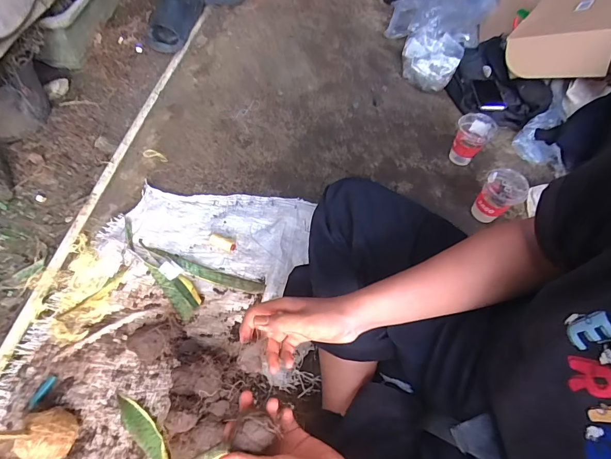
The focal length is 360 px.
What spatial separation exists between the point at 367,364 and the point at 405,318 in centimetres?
13.7

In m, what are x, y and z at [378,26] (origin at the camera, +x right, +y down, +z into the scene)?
(0.281, -0.780, 1.391)

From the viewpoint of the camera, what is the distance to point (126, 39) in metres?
1.090

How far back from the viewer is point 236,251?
0.772 meters

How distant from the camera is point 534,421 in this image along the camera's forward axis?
30.9cm

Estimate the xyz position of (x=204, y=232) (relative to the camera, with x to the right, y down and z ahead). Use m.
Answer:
(-0.224, 0.006, 0.799)

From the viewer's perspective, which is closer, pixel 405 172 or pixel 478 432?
pixel 478 432

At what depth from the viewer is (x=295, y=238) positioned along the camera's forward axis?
2.618 ft

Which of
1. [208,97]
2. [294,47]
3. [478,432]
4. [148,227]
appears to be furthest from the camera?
[294,47]

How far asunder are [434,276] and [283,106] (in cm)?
76.0

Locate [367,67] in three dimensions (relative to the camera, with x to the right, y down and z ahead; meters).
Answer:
(0.206, -0.537, 1.199)

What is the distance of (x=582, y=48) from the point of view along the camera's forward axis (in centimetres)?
90.5

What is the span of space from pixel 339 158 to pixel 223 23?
2.269 feet

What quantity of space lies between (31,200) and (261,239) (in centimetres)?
52.2

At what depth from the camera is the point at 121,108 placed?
38.71 inches

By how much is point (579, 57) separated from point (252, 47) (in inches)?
35.93

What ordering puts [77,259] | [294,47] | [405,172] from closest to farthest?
[77,259] → [405,172] → [294,47]

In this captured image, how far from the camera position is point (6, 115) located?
0.829 meters

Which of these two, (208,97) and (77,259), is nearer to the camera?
(77,259)

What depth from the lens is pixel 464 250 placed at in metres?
0.429

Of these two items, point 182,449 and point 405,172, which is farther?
point 405,172

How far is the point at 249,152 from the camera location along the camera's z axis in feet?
3.096

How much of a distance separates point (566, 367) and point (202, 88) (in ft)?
3.486
